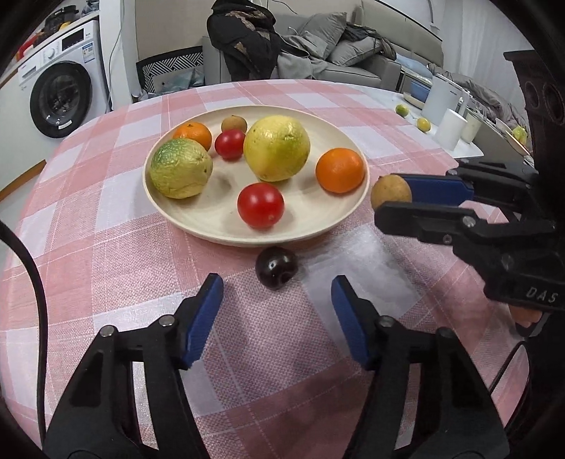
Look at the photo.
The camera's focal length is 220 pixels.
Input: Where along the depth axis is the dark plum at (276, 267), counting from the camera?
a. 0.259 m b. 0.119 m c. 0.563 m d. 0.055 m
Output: b
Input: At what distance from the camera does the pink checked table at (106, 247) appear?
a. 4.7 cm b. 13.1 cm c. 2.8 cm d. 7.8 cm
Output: b
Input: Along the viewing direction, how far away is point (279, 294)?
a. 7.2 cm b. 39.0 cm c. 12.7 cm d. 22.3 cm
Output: c
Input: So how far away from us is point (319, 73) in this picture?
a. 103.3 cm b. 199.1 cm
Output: a
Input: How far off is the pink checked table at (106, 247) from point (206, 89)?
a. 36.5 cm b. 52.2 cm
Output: a
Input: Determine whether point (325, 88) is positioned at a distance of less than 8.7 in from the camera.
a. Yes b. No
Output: b
